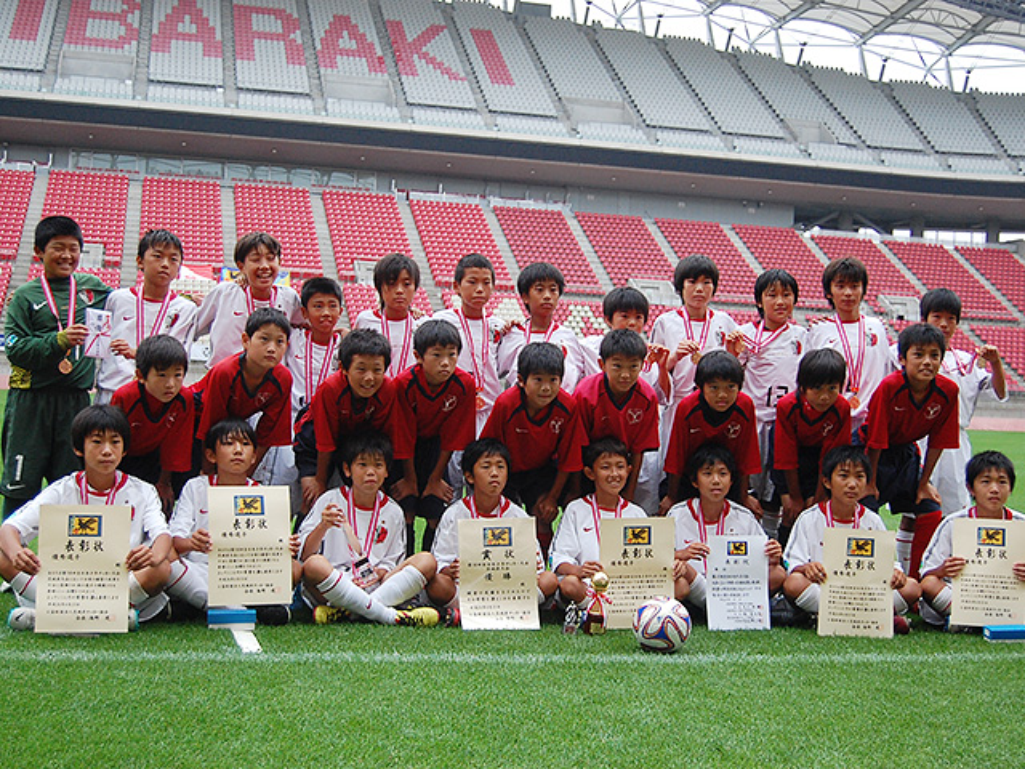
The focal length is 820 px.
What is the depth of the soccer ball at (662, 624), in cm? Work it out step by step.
Edges: (633, 625), (691, 626)
True span ≈ 26.5 cm
Apparent span = √((691 − 633)² + (626 − 625)²) = 58 px
Depth = focal length × true span ÷ apparent span = 820 × 26.5 ÷ 58 = 374.7 cm
